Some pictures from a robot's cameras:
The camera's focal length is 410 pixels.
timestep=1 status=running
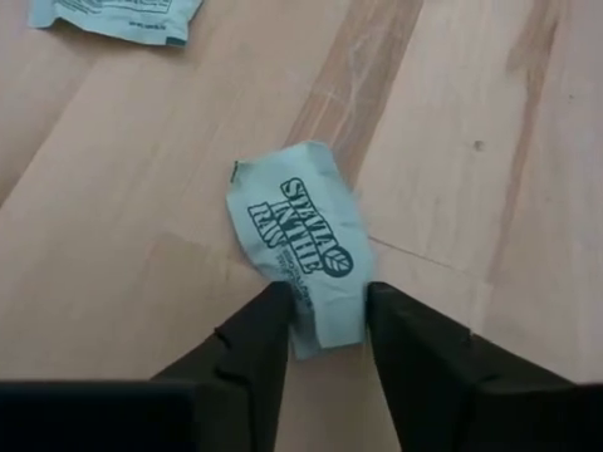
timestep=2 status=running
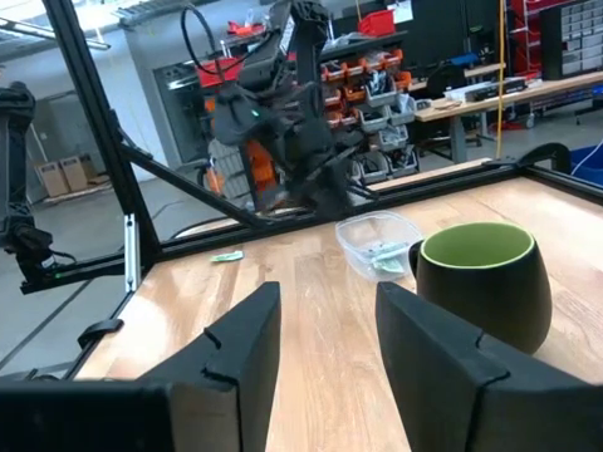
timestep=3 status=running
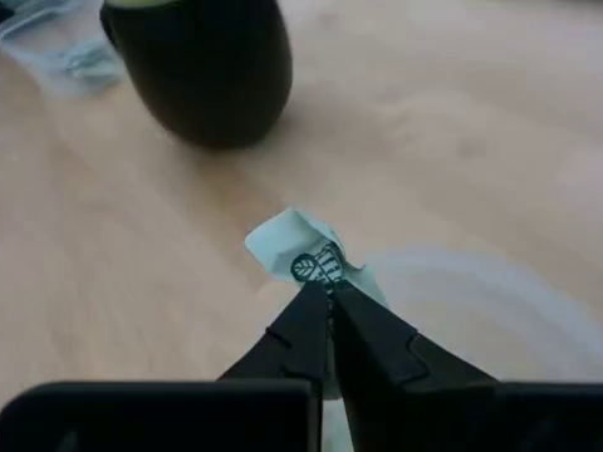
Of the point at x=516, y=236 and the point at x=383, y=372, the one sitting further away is the point at x=516, y=236.
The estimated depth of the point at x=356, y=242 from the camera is twenty-one centimetres.
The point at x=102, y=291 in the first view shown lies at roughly eleven centimetres from the camera.
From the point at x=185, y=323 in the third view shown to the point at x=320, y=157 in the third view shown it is thirteen centimetres.
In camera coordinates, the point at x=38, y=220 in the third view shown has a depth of twenty-seven centimetres.
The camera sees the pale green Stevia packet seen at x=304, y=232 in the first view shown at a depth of eleven centimetres.
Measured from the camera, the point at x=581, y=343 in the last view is sixteen centimetres away.
